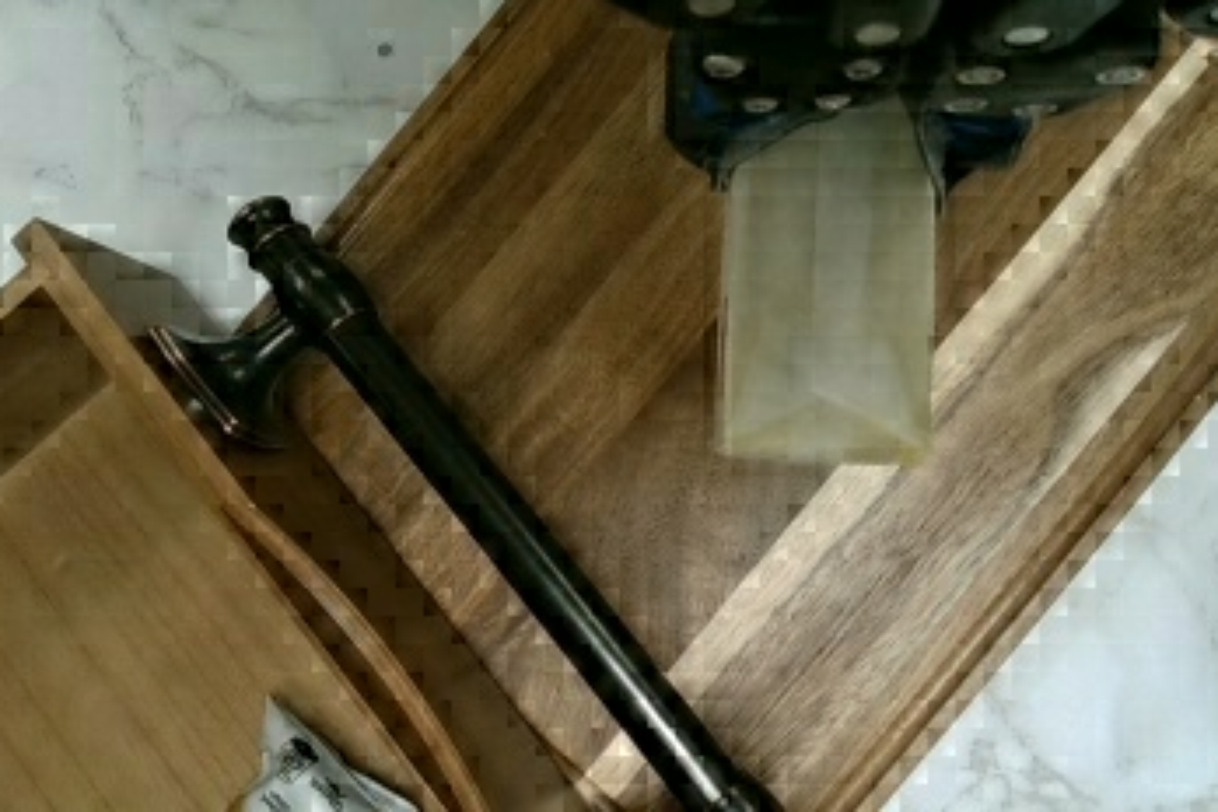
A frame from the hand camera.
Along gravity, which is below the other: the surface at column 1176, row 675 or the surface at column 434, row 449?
surface at column 1176, row 675

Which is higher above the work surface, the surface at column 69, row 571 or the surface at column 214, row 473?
surface at column 214, row 473

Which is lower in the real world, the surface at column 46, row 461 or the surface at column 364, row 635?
surface at column 46, row 461

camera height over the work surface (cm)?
43.7

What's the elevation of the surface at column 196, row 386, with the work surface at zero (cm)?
9.3

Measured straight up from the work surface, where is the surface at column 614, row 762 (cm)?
0.0

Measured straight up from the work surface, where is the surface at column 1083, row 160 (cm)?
2.2

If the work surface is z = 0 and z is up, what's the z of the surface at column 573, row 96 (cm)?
1.5

